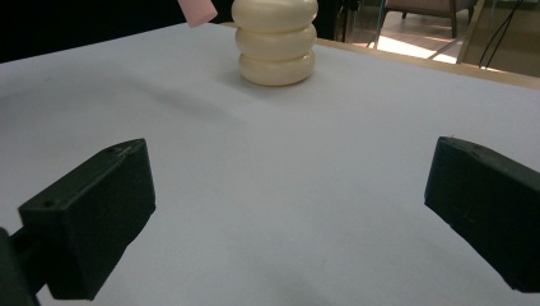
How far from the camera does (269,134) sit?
0.268 metres

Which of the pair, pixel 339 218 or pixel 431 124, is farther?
pixel 431 124

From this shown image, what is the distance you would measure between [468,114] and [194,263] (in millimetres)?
291

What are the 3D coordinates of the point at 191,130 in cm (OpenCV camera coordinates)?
(-7.9, -2.2, 28.0)

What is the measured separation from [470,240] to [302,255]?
3.96 inches

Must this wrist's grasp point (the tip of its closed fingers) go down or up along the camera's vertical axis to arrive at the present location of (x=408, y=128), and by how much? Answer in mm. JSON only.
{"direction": "up", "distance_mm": 30}

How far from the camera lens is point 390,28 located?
3.106m

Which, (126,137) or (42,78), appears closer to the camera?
(126,137)

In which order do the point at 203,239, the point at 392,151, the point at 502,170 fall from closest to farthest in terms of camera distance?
the point at 502,170 → the point at 203,239 → the point at 392,151

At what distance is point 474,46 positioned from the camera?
49.32 inches

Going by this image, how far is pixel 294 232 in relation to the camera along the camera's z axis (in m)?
0.176

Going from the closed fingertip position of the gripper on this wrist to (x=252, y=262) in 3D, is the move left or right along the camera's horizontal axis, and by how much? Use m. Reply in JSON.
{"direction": "left", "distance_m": 0.019}

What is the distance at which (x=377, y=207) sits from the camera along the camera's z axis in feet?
0.618

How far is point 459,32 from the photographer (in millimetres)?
2825

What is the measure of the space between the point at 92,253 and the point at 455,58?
2831 millimetres

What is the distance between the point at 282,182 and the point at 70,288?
0.162 m

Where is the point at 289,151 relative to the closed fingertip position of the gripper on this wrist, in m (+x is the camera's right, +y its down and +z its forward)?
(0.009, -0.008, 0.132)

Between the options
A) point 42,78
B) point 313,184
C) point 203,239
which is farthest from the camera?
point 42,78

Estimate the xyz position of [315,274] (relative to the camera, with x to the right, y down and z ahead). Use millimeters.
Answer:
(25, 67, 152)

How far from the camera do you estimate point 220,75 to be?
396 millimetres

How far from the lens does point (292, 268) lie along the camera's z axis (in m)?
0.156

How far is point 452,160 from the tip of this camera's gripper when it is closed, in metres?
0.055

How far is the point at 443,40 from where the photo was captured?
2.678 meters

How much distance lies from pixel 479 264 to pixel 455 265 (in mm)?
13

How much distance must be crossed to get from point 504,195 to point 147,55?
1.747 feet

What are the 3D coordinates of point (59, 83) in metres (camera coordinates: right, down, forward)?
(-0.305, -0.100, 0.398)

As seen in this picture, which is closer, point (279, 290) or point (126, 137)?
point (279, 290)
